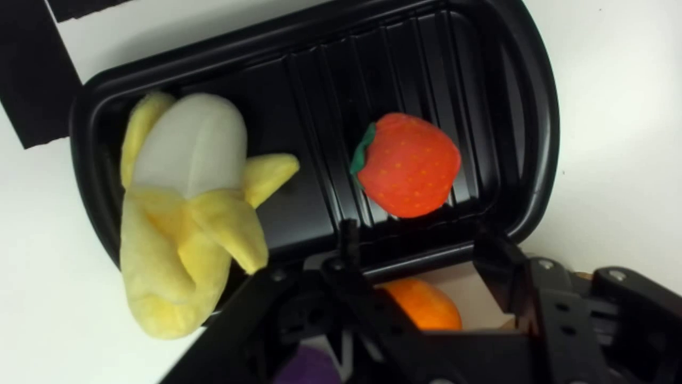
From the lens, the red strawberry at [411, 165] is about 18.7 centimeters away.
From where the picture was taken, the tray at [298, 133] is about 23.0 centimeters away.
Pixel [335, 140] is at a depth of 23.0 centimeters.
